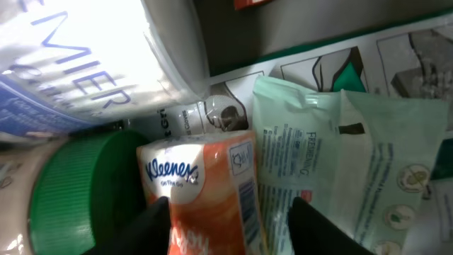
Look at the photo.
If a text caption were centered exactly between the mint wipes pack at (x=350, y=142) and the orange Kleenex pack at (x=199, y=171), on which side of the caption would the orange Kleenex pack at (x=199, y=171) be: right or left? left
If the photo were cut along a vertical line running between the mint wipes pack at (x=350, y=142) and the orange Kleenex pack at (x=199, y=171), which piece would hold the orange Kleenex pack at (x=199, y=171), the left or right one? left
